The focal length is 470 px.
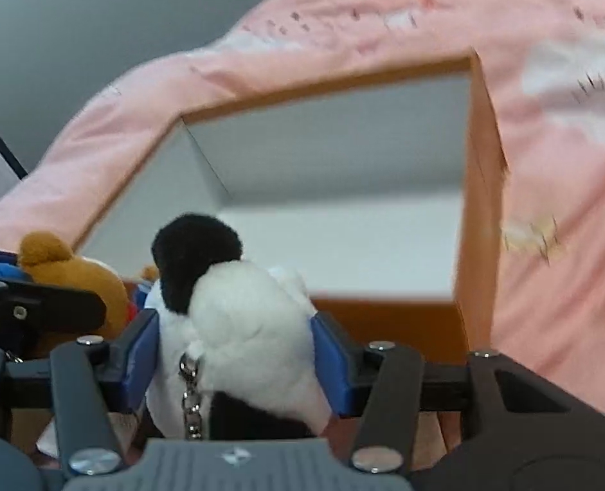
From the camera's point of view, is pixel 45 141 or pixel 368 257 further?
pixel 45 141

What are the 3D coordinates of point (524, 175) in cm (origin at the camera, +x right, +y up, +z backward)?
(19.1, 5.6, -37.7)

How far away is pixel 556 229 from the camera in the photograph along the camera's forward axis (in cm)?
32.9

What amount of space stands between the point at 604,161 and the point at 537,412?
35.5cm

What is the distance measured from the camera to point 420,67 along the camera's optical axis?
1.123 feet

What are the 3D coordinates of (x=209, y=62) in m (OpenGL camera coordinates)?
(-0.116, 0.235, -0.581)

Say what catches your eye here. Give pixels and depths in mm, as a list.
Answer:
- dog plush (240, 328): 128 mm

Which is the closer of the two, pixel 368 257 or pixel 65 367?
pixel 65 367

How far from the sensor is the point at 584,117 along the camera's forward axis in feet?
1.273

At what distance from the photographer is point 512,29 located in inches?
17.48

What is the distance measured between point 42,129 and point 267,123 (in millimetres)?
1212

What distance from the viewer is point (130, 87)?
55.8cm

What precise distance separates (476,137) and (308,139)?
19.7cm

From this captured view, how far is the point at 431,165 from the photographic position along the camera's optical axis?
0.414 metres

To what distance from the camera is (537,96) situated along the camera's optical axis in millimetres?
414

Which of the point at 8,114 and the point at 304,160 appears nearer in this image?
the point at 304,160

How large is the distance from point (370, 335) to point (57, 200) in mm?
333

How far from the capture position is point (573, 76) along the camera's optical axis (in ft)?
1.295
